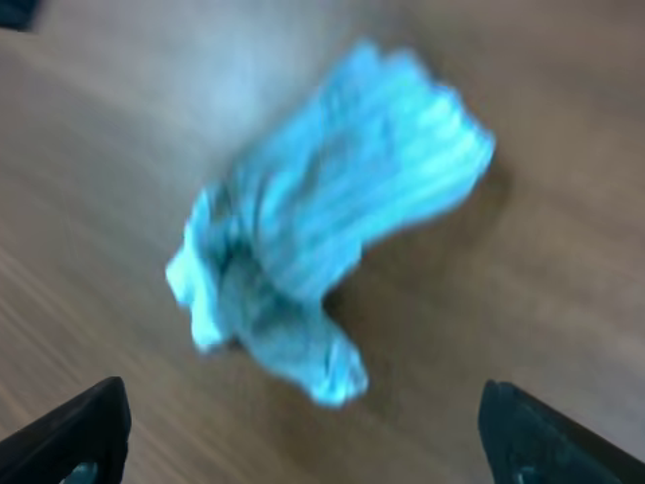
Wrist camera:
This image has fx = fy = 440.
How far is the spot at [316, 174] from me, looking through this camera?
around 19.8 cm
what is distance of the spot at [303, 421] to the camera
around 23.0 cm
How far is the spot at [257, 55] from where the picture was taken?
around 26.5 cm
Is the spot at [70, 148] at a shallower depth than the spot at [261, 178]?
no
